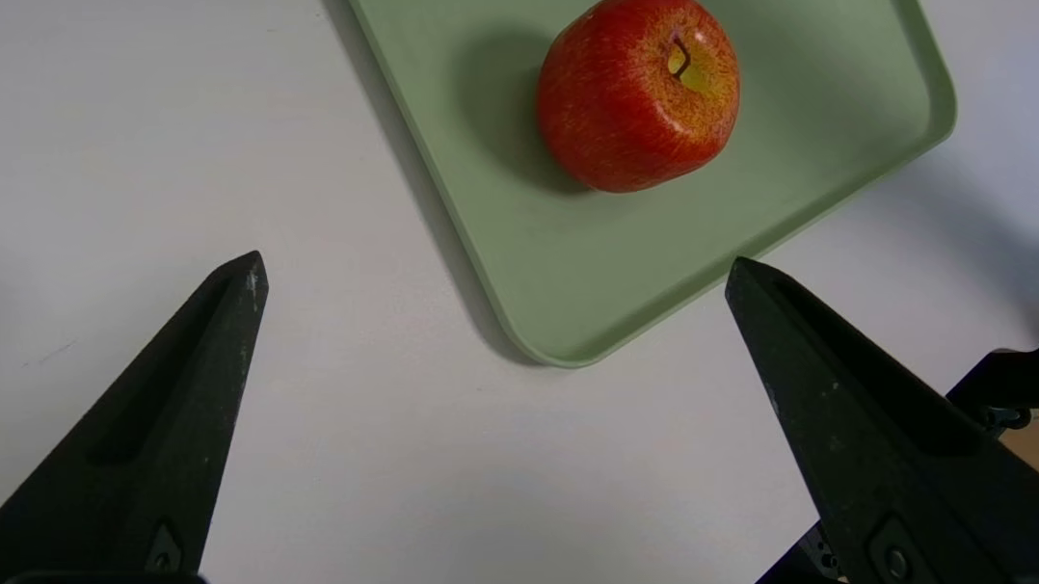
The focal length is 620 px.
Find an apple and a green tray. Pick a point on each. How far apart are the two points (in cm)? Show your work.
Apple: pixel (638, 80), depth ≈ 22.3 cm
Green tray: pixel (595, 260), depth ≈ 28.6 cm
Gap across the image ≈ 6.2 cm
Depth gap = 28.6 − 22.3 = 6.3 cm
Total distance = √(gap across the image² + depth gap²) = √(6.2² + 6.3²) = 8.8 cm
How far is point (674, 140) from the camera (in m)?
0.230
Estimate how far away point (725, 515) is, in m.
0.299
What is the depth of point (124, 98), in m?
0.220
